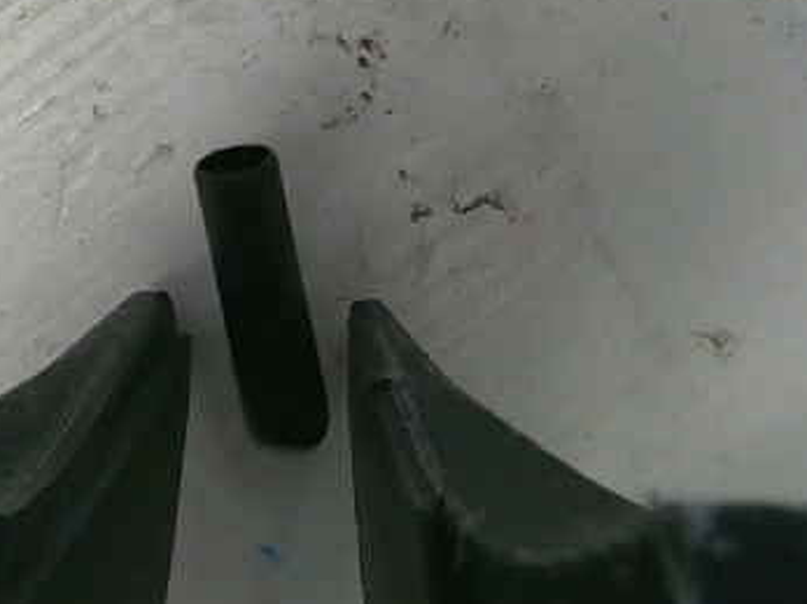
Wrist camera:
Operator: What is the real-world size of the black cap at its longest in centimetres?
Robot: 5cm
Operator: i wonder if the black cap is wider than 3cm
Robot: No
